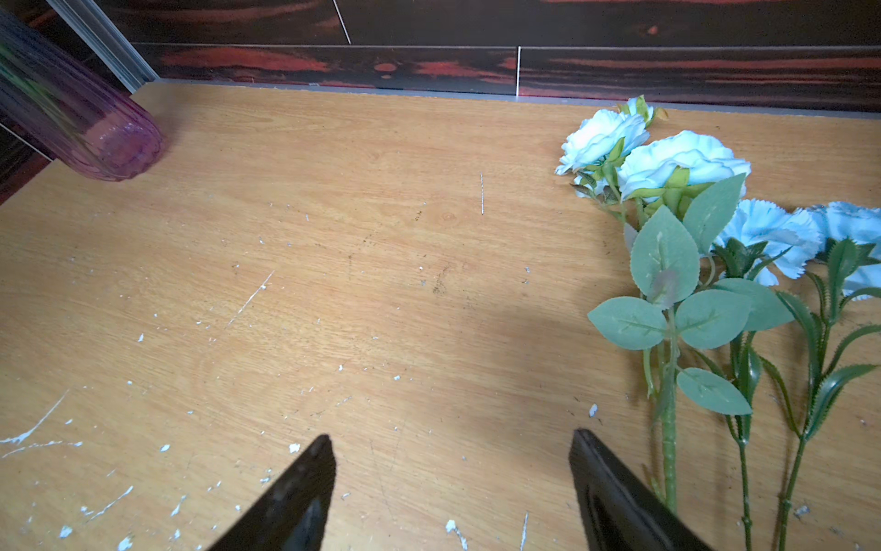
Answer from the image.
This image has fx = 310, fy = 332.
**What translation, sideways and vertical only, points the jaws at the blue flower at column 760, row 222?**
21.3 centimeters right / 2.3 centimeters up.

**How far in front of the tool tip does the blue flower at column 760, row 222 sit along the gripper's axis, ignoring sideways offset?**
14.1 centimeters.

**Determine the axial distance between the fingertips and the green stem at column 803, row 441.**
6.1 centimeters.

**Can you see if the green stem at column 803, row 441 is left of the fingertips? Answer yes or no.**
No.

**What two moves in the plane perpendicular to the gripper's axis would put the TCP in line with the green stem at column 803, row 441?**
21.1 centimeters right / 7.7 centimeters down.

